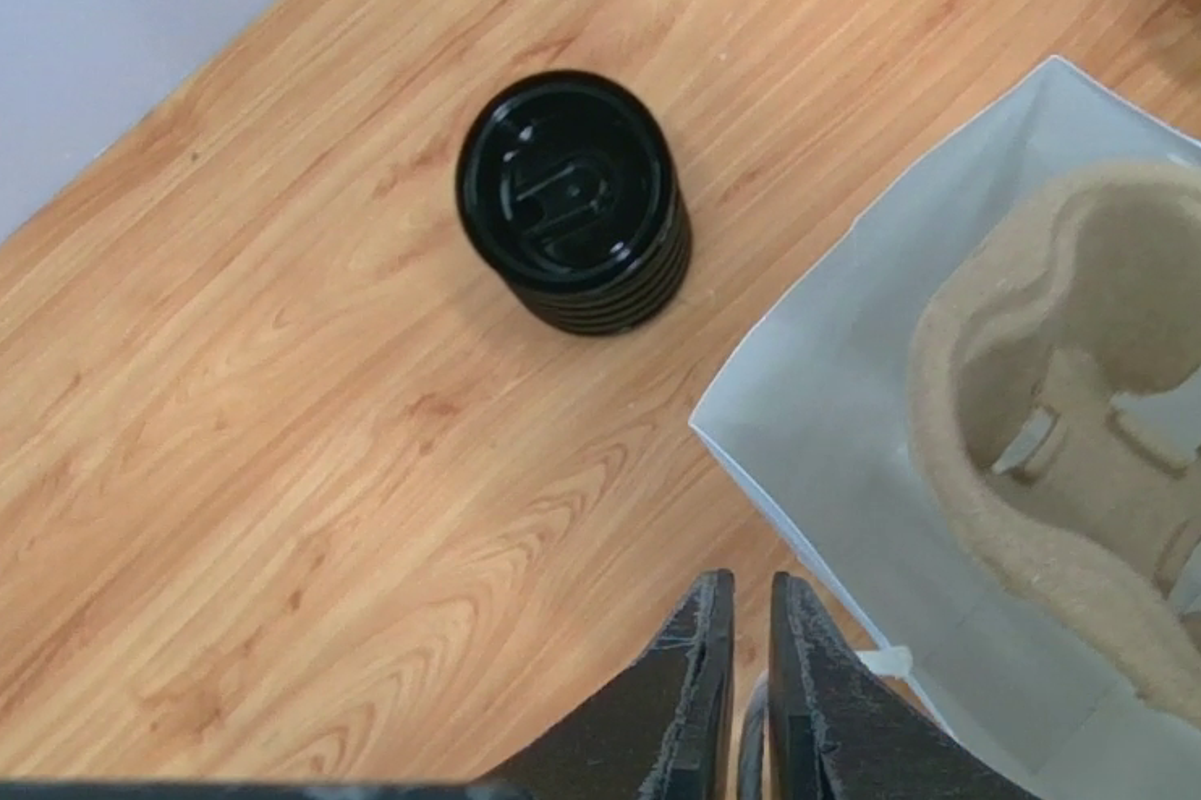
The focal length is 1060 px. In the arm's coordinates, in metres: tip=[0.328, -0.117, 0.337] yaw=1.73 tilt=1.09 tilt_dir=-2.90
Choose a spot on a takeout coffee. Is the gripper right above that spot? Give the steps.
Takeout coffee: pixel (573, 201)
Going straight down, the gripper lands at: (865, 669)
Gap right in the image ≈ -0.116 m
Gap up in the image ≈ 0.189 m
Image right, in the arm's axes = (cos(yaw), sin(yaw)) = (cos(1.73), sin(1.73)) = (-0.159, 0.987)
Image up, in the arm's axes = (-sin(yaw), cos(yaw)) = (-0.987, -0.159)
Move = gap right × image right + gap up × image up = -0.116 × (-0.159, 0.987) + 0.189 × (-0.987, -0.159) = (-0.168, -0.145) m
Target = tip + move = (0.328, -0.117) + (-0.168, -0.145) = (0.160, -0.262) m
Distance to move = √((-0.168)² + (-0.145)²) = 0.222 m
Lined up (within 0.02 m)? 0.222 ≥ 0.02, so no
